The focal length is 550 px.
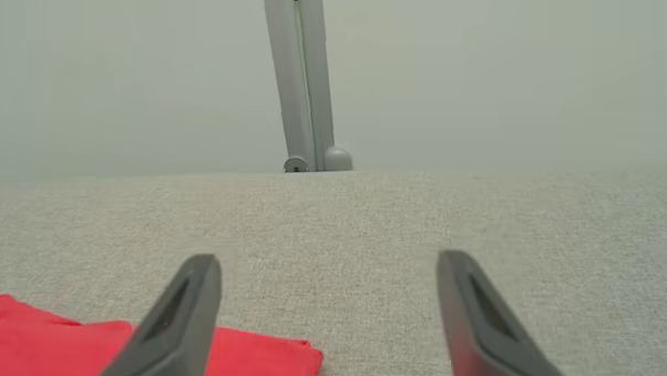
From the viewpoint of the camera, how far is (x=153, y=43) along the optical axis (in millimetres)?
738

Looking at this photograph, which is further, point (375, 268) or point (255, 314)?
point (375, 268)

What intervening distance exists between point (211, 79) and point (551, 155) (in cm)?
47.4

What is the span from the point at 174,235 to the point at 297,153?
0.415 meters

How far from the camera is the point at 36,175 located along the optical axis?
0.861 meters

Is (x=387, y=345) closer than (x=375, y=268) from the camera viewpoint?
Yes

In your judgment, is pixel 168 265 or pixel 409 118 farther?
pixel 409 118

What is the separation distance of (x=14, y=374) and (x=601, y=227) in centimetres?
35.8

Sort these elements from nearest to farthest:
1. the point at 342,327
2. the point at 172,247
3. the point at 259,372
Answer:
the point at 259,372
the point at 342,327
the point at 172,247

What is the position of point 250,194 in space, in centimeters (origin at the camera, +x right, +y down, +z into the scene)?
(-6.8, 0.6, 45.1)

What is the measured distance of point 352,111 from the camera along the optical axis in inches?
30.12

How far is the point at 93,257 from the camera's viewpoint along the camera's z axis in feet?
1.246

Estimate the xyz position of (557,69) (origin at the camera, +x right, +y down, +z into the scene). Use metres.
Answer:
(0.279, -0.146, 0.702)

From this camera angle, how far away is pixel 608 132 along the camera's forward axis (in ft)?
2.405

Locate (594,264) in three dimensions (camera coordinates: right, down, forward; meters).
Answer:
(0.159, 0.047, 0.337)

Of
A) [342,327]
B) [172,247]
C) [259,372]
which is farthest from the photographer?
[172,247]

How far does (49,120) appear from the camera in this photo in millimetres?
814

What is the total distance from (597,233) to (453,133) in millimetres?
410

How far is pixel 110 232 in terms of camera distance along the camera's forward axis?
0.411 meters

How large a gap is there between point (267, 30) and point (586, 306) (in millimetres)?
538

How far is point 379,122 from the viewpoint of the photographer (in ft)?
2.520

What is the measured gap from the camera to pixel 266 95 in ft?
2.486

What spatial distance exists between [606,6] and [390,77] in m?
0.261
